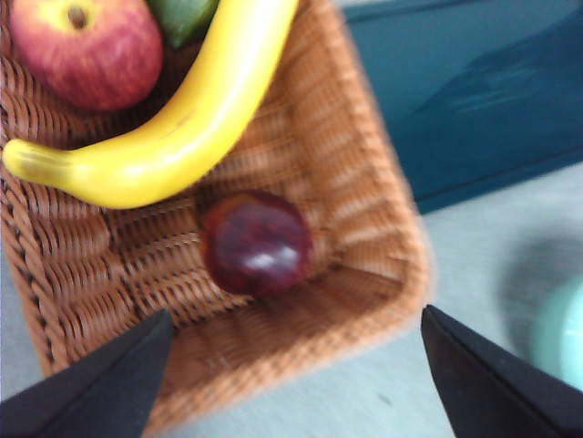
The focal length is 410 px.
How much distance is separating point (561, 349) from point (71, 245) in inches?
12.17

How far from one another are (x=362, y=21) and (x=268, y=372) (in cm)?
25.4

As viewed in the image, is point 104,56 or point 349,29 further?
point 349,29

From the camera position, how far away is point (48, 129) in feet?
0.736

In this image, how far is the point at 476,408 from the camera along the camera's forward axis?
9.1 cm

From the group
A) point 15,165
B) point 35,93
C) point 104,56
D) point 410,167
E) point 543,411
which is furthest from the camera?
point 410,167

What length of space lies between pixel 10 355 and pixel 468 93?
351 mm

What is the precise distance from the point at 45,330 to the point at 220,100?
5.47 inches

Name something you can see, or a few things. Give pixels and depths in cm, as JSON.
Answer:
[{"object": "yellow banana", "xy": [183, 119], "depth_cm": 22.3}, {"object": "red apple", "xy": [86, 46], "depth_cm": 19.6}, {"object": "glossy round plum", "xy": [256, 243], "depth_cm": 19.9}, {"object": "woven wicker basket", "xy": [364, 182], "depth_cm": 24.2}]

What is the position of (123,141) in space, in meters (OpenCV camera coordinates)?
(-0.089, -0.039, 0.210)

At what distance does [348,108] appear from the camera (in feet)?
0.783

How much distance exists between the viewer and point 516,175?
0.316 m

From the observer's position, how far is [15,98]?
0.208 meters

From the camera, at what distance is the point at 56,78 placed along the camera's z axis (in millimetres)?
198

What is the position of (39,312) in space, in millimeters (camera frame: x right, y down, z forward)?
(-114, 41, 183)

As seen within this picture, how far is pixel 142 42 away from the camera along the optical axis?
207mm

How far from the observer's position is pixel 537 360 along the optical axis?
29.0 centimetres

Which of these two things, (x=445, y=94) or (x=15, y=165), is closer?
(x=15, y=165)
